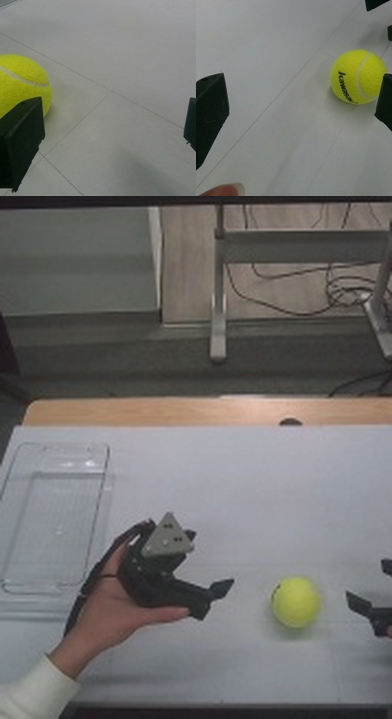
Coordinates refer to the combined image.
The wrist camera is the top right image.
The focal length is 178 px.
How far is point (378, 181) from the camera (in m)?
0.188
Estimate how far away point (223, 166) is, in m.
0.185
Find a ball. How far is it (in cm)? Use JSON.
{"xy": [357, 75], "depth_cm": 19.4}
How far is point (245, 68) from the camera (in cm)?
26.2
